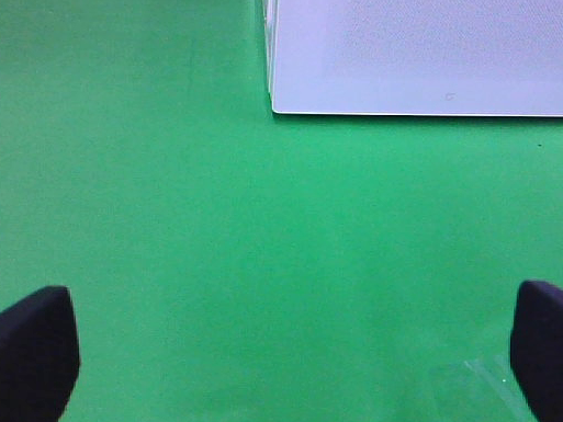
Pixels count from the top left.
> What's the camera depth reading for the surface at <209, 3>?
25.9 in
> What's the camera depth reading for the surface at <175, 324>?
15.4 in
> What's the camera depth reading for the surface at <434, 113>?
20.5 in
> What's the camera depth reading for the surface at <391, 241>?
17.3 in
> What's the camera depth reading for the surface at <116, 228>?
17.4 in
